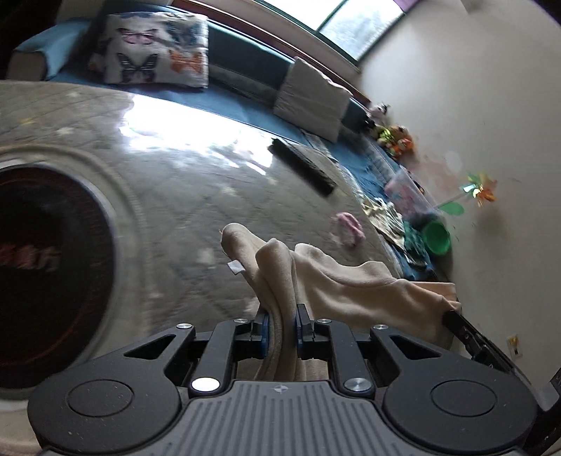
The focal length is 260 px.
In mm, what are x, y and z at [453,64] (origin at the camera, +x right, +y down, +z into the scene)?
(1527, -1625, 1501)

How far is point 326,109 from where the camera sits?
68.29 inches

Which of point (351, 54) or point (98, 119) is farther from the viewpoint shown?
point (351, 54)

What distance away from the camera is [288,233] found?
360mm

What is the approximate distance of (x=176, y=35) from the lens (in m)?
0.938

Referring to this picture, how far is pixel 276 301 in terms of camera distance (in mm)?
139

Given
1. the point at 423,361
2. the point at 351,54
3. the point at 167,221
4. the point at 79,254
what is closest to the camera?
the point at 423,361

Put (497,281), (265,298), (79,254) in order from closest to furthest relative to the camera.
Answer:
(265,298)
(79,254)
(497,281)

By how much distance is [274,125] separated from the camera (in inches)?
58.16

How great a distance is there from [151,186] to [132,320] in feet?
0.520

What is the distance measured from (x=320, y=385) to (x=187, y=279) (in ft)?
0.647

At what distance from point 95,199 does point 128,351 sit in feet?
0.715

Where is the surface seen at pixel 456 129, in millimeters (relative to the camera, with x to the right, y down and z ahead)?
(1387, -936, 1576)

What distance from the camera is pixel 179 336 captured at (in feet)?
0.278

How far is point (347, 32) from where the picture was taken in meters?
2.018

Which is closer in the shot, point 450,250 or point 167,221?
point 167,221

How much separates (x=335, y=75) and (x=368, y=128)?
0.704m

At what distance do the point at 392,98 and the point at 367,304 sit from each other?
8.443ft

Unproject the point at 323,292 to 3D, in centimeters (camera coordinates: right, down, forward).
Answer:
(3.2, 3.5, 20.0)

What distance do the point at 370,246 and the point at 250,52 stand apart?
1.565 metres

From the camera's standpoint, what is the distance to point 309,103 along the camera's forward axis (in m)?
1.661

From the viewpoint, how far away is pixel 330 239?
0.415 metres

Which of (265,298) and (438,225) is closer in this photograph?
(265,298)
